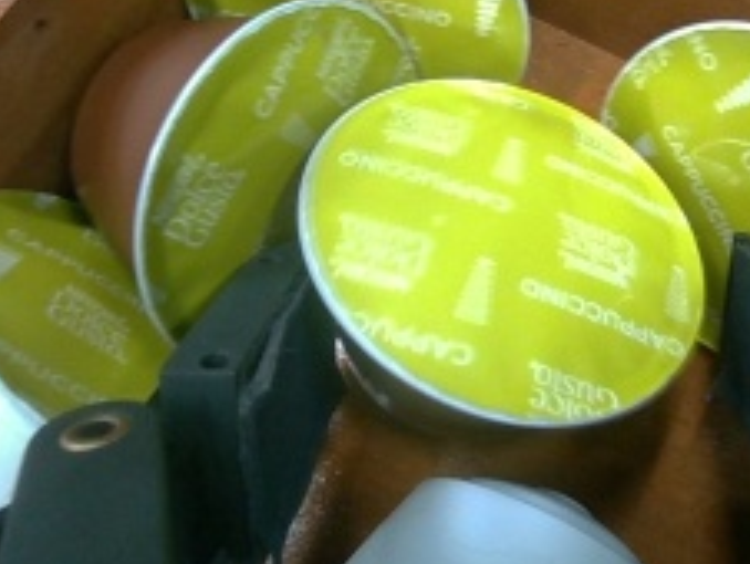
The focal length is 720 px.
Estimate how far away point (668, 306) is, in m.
0.083
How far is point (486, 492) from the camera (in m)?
0.081
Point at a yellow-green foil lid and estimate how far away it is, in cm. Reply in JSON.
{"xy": [499, 240], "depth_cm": 8.0}
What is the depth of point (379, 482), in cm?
11.4
